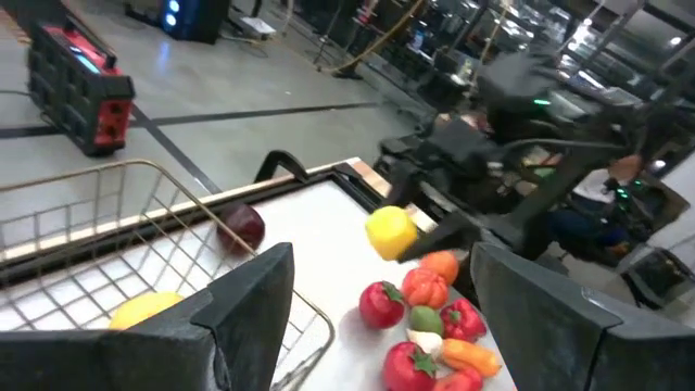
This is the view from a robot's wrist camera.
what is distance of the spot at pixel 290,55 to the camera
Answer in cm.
432.8 centimetres
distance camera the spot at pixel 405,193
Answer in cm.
37.2 centimetres
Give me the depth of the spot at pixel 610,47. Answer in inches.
161.5 inches
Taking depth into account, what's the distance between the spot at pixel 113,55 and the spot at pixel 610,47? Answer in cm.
498.4 centimetres
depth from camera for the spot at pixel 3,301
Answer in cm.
32.9 centimetres
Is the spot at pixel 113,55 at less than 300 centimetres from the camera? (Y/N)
Y
